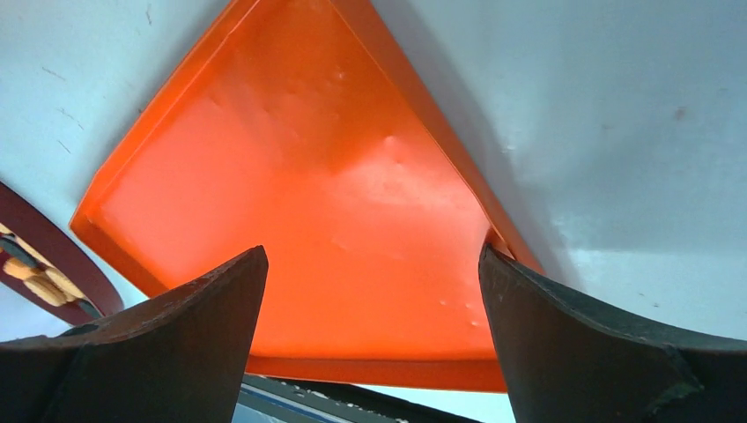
Where does the orange tray at (278, 154) sit laterally compared with the fingertips? Tell me briefly. Answer: From here, 4.0 centimetres to the left.
Along the approach vector, what's the offset from the TCP to the orange tray at (278, 154)? Tell me briefly. Answer: 4.1 centimetres ahead.
